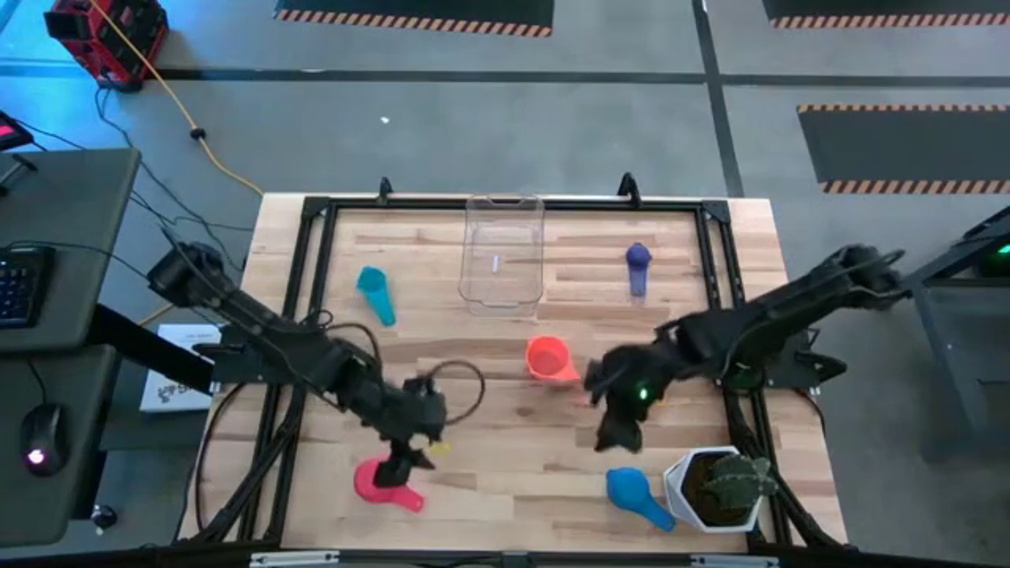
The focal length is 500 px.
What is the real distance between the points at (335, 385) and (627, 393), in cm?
41.8
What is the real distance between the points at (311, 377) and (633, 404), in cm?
45.6
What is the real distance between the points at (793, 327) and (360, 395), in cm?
68.4
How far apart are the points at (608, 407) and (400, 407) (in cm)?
35.8
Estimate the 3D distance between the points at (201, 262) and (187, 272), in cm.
2.2
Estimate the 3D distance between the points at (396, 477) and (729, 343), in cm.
48.7
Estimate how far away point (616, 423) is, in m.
0.706
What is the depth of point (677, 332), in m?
0.712
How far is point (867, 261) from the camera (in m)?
0.689
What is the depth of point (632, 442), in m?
0.699
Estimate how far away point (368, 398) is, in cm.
63.1
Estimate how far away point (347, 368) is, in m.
0.667
